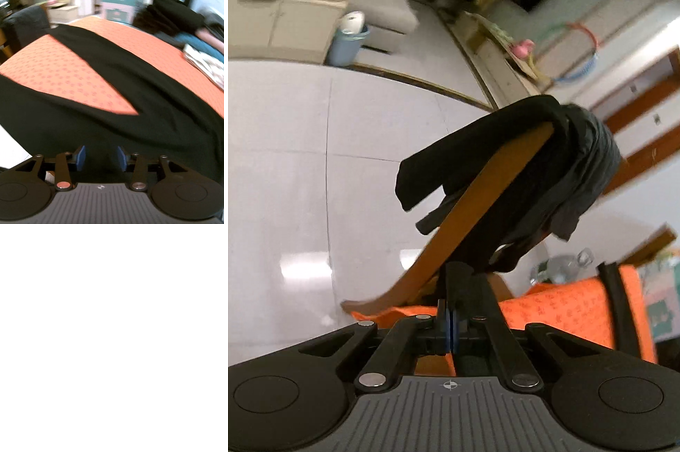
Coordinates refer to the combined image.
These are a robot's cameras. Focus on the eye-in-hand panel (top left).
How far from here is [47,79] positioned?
0.302 m

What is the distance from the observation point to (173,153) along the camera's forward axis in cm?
22.7

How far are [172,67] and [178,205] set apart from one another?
42.5cm

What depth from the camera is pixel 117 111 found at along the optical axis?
0.268m

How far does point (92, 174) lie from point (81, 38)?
1.408 ft

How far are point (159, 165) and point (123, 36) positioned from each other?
49.5cm

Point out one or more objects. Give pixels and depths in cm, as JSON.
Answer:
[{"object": "desk", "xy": [63, 76], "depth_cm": 31.0}]

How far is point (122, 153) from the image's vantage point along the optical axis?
0.108 m

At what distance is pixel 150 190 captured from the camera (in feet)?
0.174

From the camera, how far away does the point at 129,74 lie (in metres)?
0.316

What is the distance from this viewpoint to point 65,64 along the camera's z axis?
335 mm

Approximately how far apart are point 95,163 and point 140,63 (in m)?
0.284

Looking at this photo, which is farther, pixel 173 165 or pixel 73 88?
pixel 73 88

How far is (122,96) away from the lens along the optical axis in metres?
0.290

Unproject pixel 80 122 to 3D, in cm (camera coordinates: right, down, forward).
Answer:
(-6.2, 2.1, 24.5)

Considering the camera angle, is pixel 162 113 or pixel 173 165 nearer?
pixel 173 165

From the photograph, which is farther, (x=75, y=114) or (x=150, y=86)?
(x=150, y=86)

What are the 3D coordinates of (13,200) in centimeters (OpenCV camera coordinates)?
(-4.1, 3.8, 3.2)
